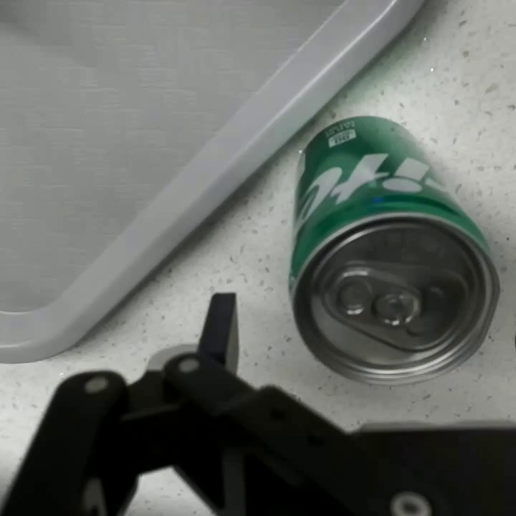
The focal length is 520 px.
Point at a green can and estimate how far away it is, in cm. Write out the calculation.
Location: (368, 187)
Endpoints: (294, 243), (491, 258)
Apparent span = √((491 - 294)² + (258 - 243)²) = 198 px
Physical span ≈ 5.2 cm
Distance = focal length × physical span / apparent span = 520 × 5.2 / 198 = 13.7 cm
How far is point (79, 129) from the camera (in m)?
0.221
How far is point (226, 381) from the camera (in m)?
0.105
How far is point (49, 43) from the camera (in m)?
0.206
